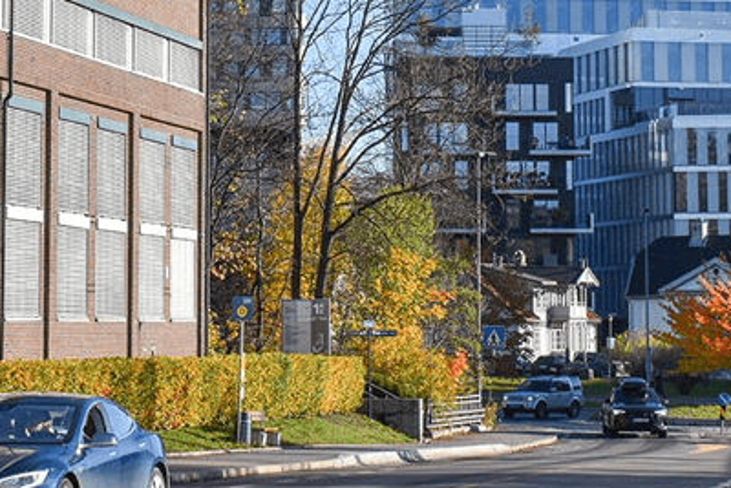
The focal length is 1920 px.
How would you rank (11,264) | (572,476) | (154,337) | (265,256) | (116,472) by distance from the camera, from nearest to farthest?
(116,472) → (572,476) → (11,264) → (154,337) → (265,256)

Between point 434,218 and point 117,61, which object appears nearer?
point 117,61

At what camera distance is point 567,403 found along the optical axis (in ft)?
247

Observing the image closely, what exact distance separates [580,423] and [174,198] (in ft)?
78.5

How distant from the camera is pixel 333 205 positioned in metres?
57.8

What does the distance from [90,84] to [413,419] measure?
12454 mm

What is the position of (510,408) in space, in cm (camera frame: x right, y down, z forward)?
(559, 633, 7401)

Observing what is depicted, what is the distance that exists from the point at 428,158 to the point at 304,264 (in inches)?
442

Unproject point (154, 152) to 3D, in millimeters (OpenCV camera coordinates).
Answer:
(-5715, -2474, 51940)

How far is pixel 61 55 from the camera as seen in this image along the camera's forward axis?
45.4m

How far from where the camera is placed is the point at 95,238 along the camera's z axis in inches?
1887

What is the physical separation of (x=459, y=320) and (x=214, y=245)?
63.9ft

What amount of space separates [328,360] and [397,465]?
9.66 meters

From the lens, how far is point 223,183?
61295 millimetres

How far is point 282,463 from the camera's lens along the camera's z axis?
113 feet

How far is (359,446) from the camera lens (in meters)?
42.5

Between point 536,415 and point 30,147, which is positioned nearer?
point 30,147

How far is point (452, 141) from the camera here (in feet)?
184

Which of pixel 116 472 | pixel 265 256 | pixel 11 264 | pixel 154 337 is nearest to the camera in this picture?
pixel 116 472

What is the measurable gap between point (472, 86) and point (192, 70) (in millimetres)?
7984

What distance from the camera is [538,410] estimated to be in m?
73.4

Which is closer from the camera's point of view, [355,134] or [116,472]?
[116,472]

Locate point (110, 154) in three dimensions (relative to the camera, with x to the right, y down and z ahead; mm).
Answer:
(-6516, -2289, 49038)
